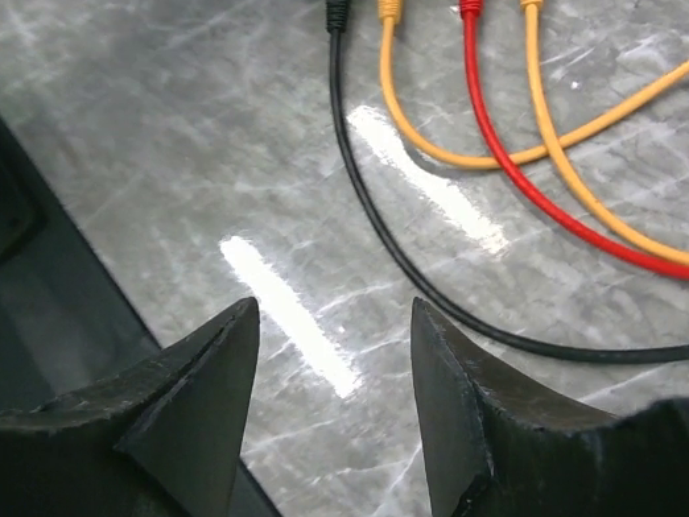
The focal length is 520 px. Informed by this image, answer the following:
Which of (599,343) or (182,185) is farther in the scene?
(182,185)

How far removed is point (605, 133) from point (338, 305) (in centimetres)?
15.7

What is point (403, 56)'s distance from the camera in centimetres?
28.6

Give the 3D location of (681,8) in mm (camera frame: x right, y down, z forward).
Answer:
(168, -124, 251)

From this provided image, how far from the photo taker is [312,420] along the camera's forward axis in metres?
0.261

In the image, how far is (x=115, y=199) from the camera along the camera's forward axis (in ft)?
1.045

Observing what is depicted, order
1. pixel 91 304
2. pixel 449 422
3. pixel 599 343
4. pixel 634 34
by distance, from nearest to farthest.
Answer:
1. pixel 449 422
2. pixel 599 343
3. pixel 634 34
4. pixel 91 304

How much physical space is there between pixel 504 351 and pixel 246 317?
152 millimetres

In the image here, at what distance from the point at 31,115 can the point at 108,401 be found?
13.67 inches

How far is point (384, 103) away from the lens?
0.928 ft

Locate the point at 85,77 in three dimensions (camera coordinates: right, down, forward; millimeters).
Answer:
(-173, -121, 344)

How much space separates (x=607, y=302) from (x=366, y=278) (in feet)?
0.374

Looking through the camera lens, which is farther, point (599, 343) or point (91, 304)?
point (91, 304)

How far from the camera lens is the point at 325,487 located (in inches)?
9.99

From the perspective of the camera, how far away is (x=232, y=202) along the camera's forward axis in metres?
0.297

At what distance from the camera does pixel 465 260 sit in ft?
0.839

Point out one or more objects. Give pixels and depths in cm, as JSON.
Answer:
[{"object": "table", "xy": [91, 108], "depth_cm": 33.7}]

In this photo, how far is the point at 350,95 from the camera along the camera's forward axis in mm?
289
